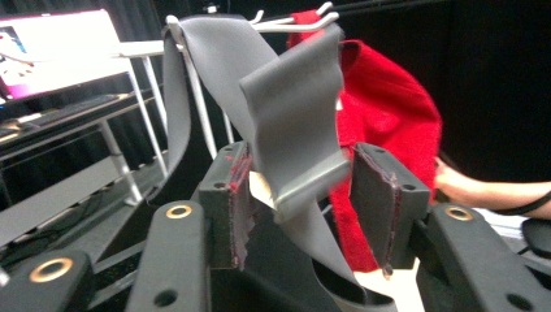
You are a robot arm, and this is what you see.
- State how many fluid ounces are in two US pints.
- Two US pints are 32 US fluid ounces.
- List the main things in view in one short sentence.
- There are two gripper fingers, a grey strip, a red cloth, a white wire rack, a bright screen, a table, dark curtains and a person's forearm.
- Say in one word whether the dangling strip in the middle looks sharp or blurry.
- Blurry
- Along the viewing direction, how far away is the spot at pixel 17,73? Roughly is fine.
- About 1.3 m
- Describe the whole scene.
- Two dark gripper fingers reach in from the bottom of the view, with a grey strip of flexible material hanging between them from a white wire rack. A red cloth hangs behind it, and someone's forearm is visible at the right. A table and a bright screen stand at the left against dark curtains.
